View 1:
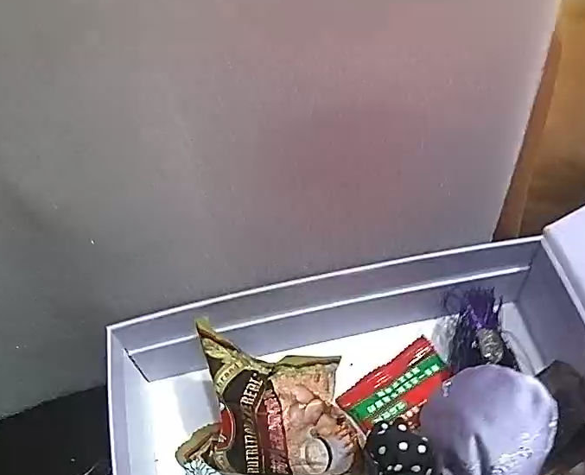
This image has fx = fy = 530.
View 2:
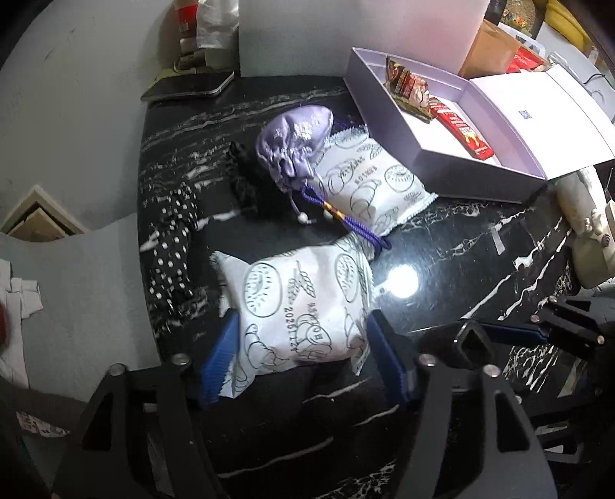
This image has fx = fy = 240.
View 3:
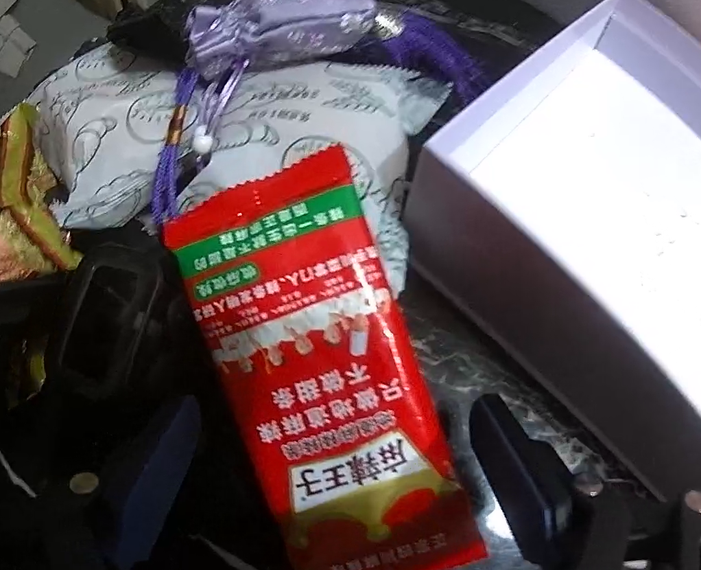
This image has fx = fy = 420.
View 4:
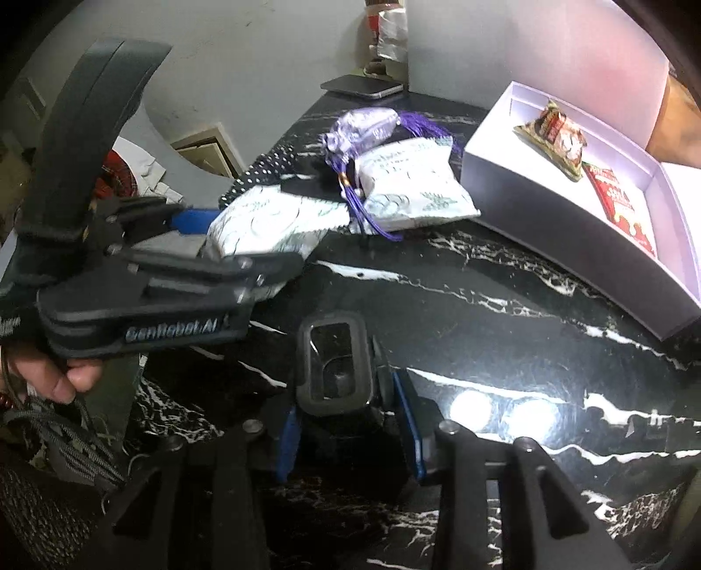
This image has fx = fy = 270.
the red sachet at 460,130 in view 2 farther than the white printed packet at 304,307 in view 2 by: 5.8 inches
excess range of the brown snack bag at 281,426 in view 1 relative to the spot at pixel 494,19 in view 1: 2.4 inches
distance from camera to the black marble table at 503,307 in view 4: 6.0 inches
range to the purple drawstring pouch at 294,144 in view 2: 6.1 inches
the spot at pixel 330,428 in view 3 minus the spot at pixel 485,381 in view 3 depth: -1.4 inches
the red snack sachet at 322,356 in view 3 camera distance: 4.4 inches
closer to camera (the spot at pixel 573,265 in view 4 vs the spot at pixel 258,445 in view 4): the spot at pixel 258,445 in view 4
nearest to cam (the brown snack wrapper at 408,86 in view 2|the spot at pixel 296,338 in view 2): the spot at pixel 296,338 in view 2
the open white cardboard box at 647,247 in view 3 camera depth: 6.4 inches
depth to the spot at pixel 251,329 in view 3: 4.4 inches
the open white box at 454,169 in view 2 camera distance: 7.5 inches
